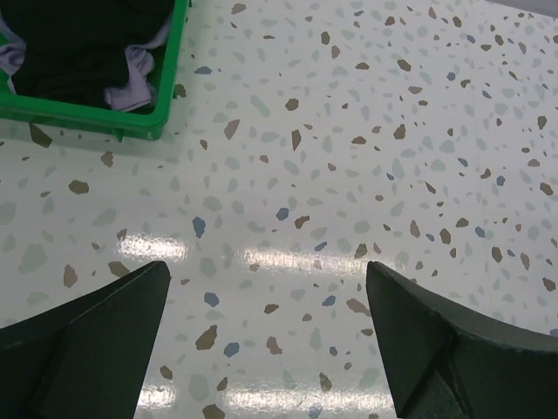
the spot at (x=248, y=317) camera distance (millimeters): 333
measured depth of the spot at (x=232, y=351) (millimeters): 323
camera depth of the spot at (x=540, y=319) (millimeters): 399
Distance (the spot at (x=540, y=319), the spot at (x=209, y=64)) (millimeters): 492
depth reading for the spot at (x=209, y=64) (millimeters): 393
